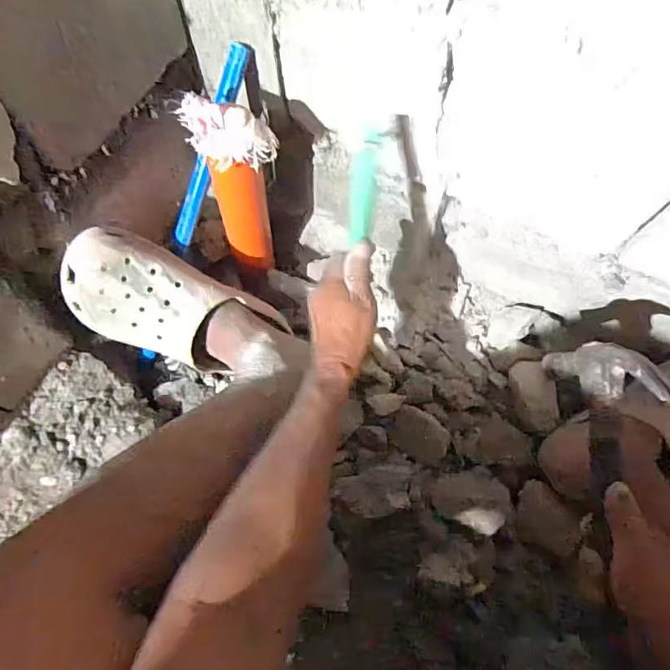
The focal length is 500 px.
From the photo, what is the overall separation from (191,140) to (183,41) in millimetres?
149

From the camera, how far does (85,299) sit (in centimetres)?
53.7

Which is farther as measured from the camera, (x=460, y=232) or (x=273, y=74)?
(x=460, y=232)

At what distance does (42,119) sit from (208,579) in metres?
0.396

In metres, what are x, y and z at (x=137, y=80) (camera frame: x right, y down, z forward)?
(-0.198, -0.258, 0.509)

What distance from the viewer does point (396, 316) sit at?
69.7 cm

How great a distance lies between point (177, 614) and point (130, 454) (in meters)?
0.162

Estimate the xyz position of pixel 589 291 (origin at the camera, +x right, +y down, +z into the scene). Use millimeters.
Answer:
(313, -54, 588)

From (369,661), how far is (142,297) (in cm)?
47.6

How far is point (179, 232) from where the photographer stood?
0.589m

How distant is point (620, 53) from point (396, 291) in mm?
392

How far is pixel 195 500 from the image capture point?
43.0cm

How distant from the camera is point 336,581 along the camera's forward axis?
1.913ft

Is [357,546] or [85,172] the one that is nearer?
[85,172]

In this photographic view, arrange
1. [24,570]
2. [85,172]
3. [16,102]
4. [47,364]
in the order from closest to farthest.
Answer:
[24,570]
[16,102]
[85,172]
[47,364]

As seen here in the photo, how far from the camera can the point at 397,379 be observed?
0.652m

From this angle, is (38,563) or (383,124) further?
(383,124)

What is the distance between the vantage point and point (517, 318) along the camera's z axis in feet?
2.171

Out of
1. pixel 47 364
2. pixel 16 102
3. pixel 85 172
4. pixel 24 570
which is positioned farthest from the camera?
pixel 47 364

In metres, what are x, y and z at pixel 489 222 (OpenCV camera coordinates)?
(0.185, -0.135, 0.578)

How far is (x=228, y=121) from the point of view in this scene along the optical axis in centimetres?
46.6

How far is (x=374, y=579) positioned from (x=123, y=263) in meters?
0.457

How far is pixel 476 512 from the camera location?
0.587 m
